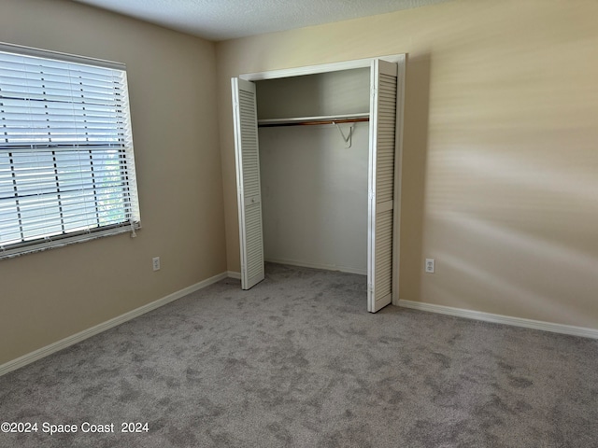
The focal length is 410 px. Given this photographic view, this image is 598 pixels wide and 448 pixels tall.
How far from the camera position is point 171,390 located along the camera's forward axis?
2451 mm

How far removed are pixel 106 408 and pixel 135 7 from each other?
2747 mm

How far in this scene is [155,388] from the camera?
2.47m

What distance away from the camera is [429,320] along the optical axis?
3.35m

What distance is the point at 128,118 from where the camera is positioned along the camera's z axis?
3371mm

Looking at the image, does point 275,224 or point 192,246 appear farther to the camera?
point 275,224

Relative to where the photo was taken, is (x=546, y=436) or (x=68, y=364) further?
(x=68, y=364)

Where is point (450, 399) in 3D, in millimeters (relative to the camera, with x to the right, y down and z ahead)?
(847, 978, 2309)

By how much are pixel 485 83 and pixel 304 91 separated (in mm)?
2024

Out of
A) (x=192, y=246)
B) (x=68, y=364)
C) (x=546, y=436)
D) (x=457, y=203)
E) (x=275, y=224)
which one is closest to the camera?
(x=546, y=436)

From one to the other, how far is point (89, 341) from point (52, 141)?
1.48 metres

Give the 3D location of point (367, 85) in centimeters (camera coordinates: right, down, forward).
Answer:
(70, -140, 419)

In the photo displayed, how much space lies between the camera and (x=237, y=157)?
3.88m

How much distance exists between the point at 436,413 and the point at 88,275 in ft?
8.59

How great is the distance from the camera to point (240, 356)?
2.85 meters

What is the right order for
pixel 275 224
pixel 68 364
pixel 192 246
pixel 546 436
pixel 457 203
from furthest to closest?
pixel 275 224 > pixel 192 246 > pixel 457 203 > pixel 68 364 > pixel 546 436

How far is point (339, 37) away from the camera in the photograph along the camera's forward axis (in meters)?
3.58

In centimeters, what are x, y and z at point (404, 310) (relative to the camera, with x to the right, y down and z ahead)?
(91, 75, 357)

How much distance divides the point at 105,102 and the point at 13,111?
683 millimetres

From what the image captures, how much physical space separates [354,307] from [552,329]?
59.6 inches

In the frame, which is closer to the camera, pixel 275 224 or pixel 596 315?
pixel 596 315

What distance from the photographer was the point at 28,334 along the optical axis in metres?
2.81

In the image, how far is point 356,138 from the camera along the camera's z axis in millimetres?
4367
